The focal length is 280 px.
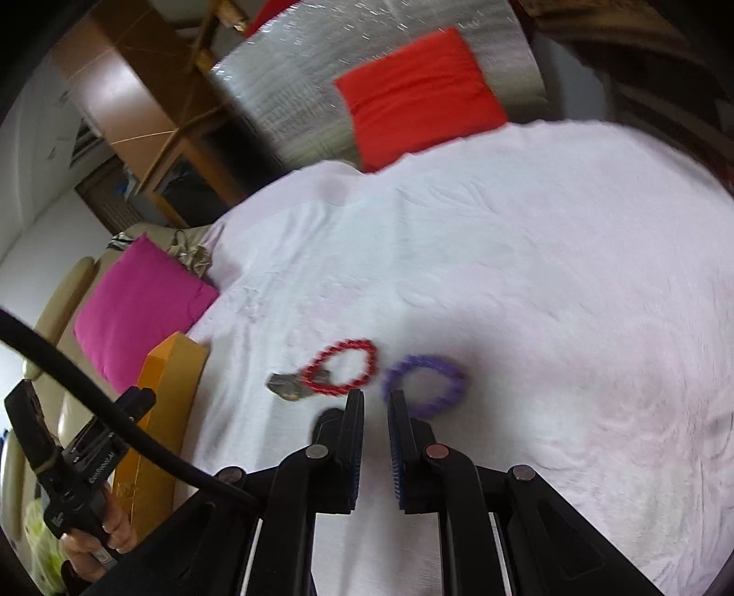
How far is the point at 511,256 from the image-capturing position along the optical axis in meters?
0.23

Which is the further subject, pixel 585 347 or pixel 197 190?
pixel 197 190

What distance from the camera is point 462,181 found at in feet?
1.15

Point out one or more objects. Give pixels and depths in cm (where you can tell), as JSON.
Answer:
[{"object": "red bead bracelet", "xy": [341, 366]}, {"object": "orange box", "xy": [169, 380], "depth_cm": 33.0}, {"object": "purple bead bracelet", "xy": [424, 385]}]

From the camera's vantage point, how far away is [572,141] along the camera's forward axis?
292 millimetres

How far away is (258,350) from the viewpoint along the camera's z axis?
341mm

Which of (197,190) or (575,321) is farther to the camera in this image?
(197,190)

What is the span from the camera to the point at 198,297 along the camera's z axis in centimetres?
57.8

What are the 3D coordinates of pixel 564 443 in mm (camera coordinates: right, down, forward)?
(115, 72, 127)

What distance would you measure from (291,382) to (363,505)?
138mm

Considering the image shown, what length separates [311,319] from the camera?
1.024 ft

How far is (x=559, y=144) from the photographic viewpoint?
0.30 meters

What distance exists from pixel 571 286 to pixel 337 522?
0.25 meters

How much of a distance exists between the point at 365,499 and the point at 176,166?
1138 mm

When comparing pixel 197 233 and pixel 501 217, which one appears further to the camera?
pixel 197 233

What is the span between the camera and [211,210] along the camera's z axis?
918mm

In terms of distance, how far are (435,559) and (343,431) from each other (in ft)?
0.39

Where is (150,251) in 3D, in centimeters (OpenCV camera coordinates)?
(-60.7, -19.3, 58.2)
